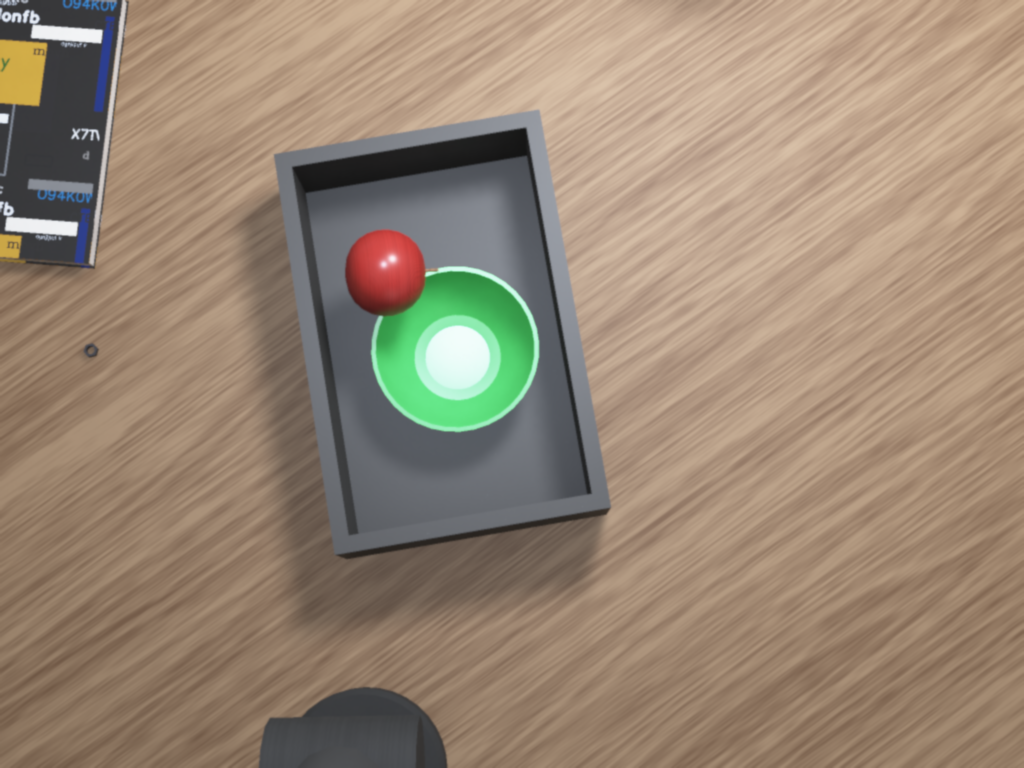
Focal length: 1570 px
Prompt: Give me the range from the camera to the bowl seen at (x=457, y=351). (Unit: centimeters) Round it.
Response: 121

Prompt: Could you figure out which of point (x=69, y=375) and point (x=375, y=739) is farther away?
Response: point (x=69, y=375)

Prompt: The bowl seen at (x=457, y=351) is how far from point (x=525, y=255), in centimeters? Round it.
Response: 9

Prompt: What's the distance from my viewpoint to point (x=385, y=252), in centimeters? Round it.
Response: 112

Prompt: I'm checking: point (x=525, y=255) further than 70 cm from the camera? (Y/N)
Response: Y

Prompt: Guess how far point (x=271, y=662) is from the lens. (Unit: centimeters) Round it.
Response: 118

